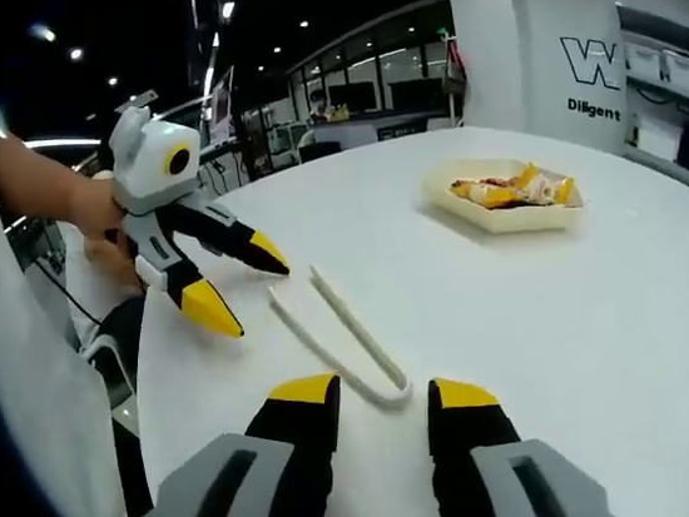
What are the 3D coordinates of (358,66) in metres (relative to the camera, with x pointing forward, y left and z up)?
(3.830, -0.134, 3.422)

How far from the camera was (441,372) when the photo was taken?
0.442ft

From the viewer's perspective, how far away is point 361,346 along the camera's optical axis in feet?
0.543

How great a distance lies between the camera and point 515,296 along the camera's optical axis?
6.53 inches

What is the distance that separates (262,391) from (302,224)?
239 millimetres

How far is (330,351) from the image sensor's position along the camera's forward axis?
0.165 metres

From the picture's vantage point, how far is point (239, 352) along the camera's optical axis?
0.590ft

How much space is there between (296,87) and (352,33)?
1849mm

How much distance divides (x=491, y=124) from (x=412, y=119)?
786mm

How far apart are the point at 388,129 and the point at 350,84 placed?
0.992m

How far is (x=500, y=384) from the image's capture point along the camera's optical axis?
0.115m

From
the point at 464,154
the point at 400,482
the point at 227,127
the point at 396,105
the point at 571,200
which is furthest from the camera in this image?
the point at 396,105

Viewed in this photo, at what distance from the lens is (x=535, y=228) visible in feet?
0.707

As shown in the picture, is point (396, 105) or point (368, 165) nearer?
point (368, 165)

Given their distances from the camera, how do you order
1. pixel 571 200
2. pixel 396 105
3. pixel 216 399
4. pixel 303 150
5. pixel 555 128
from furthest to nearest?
pixel 396 105
pixel 303 150
pixel 555 128
pixel 571 200
pixel 216 399

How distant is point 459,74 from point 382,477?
9.257 ft

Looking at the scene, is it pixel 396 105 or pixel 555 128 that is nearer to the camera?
pixel 555 128

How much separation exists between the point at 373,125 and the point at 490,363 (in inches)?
89.80

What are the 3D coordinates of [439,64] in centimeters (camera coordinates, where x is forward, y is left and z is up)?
(275.2, -119.4, 269.8)

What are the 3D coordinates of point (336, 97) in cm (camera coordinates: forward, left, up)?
(253.2, 14.3, 177.5)

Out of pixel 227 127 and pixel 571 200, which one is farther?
pixel 227 127

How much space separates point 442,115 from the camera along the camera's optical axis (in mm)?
2241

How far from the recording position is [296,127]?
14.885 ft
